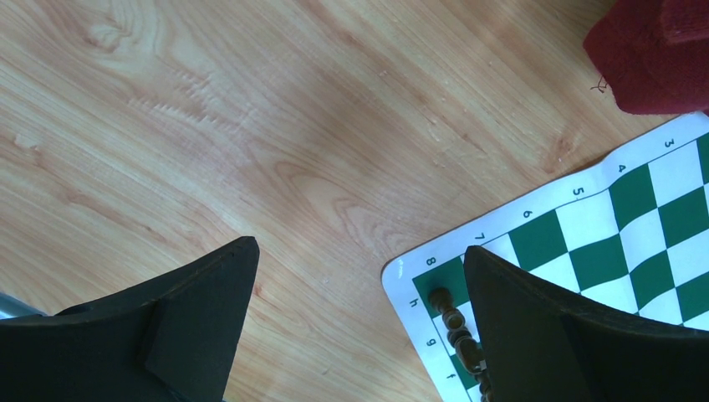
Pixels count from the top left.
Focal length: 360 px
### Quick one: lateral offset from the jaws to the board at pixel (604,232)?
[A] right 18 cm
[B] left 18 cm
[A] right 18 cm

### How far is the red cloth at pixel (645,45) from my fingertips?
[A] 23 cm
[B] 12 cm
[B] 12 cm

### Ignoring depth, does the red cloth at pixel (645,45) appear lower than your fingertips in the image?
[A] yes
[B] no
[B] no

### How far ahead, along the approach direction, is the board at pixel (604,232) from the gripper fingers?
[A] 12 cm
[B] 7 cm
[B] 7 cm

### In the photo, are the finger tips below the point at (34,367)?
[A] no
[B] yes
[A] no

